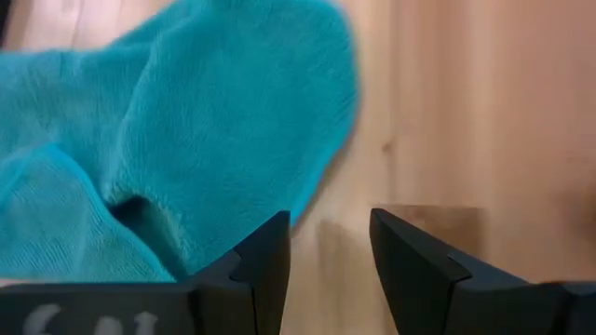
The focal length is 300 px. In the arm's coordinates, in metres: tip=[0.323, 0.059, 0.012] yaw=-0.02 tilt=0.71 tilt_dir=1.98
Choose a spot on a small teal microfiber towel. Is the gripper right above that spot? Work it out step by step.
Small teal microfiber towel: pixel (174, 129)
Spot straight below the gripper: (341, 228)
Error right in the image ≈ -0.076 m
Error up in the image ≈ 0.048 m
Image right, in the arm's axes = (cos(yaw), sin(yaw)) = (cos(-0.02), sin(-0.02)) = (1.000, -0.020)
Image up, in the arm's axes = (-sin(yaw), cos(yaw)) = (0.020, 1.000)
Move = error right × image right + error up × image up = -0.076 × (1.000, -0.020) + 0.048 × (0.020, 1.000) = (-0.075, 0.050) m
Target = tip + move = (0.323, 0.059) + (-0.075, 0.050) = (0.248, 0.109) m
Distance to move = √((-0.075)² + 0.050²) = 0.090 m
Lined up (within 0.02 m)? 0.090 ≥ 0.02, so no
